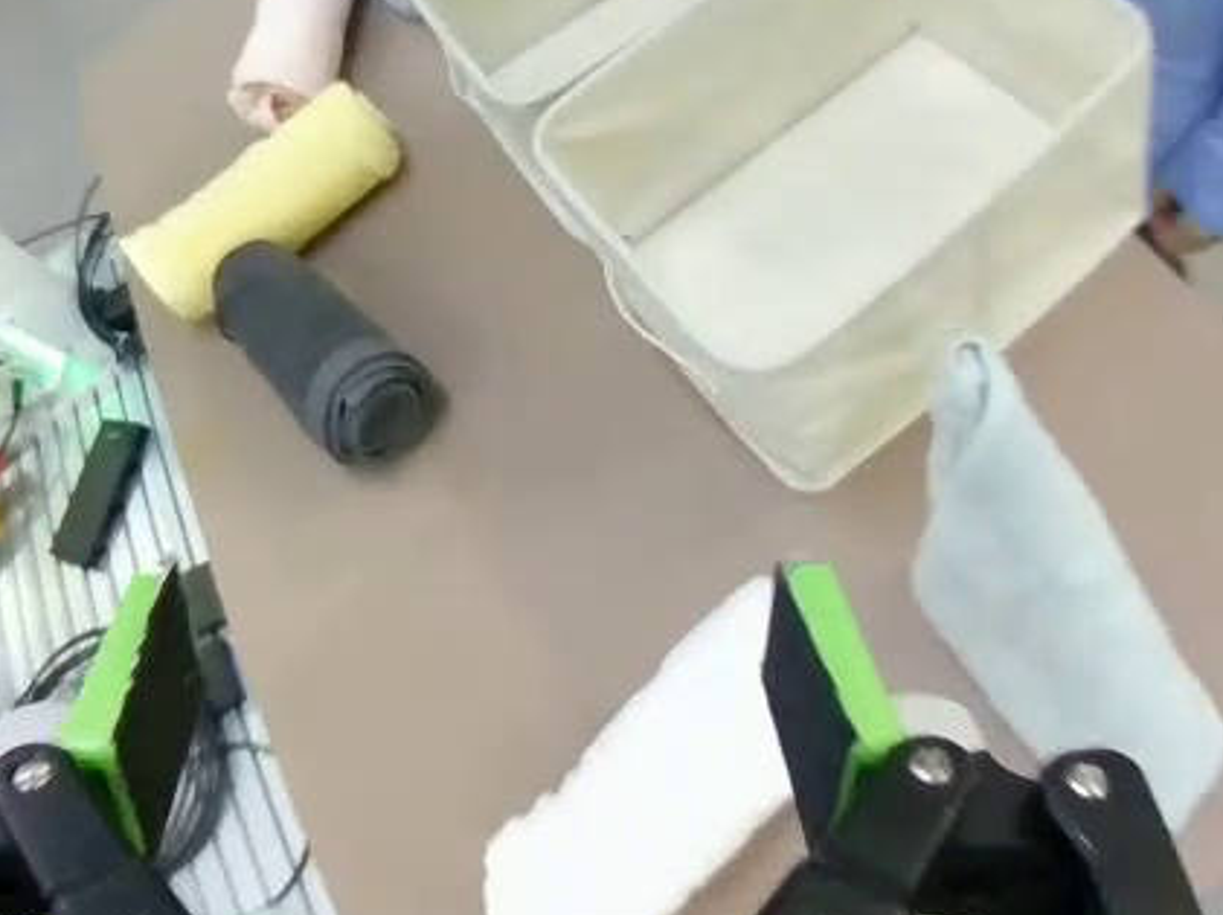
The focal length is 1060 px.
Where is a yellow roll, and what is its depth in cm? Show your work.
Position in the image: (297, 178)
Edge pixels: (151, 291), (380, 117)
Size in the image = √((380 − 151)² + (291 − 117)²) = 288 px
Physical size ≈ 21.7 cm
Depth = focal length × physical size / size in the image = 1060 × 21.7 / 288 = 79.9 cm
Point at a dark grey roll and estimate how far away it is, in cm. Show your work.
Position in the image: (350, 384)
Edge pixels: (277, 394), (360, 312)
Size in the image = √((360 − 277)² + (394 − 312)²) = 117 px
Physical size ≈ 7.4 cm
Depth = focal length × physical size / size in the image = 1060 × 7.4 / 117 = 67.0 cm
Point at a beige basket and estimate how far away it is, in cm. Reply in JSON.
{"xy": [867, 164], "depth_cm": 62.8}
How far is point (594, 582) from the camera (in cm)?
57.3
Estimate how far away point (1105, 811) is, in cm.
8.1
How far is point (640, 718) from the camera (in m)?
0.457
